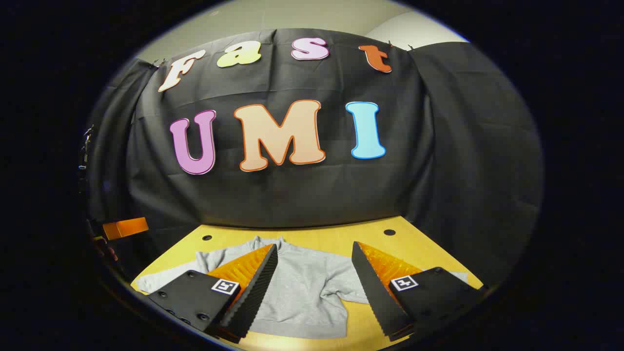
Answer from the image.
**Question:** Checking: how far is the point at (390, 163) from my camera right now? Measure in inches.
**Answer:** 27.2in.

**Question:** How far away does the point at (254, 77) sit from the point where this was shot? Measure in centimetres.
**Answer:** 53.3cm.

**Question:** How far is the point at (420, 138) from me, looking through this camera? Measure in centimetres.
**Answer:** 72.3cm.

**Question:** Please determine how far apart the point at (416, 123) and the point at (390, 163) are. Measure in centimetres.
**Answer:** 35.1cm.

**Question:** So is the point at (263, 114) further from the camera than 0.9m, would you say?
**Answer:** No.

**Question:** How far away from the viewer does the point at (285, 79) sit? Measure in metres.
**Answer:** 0.577m.

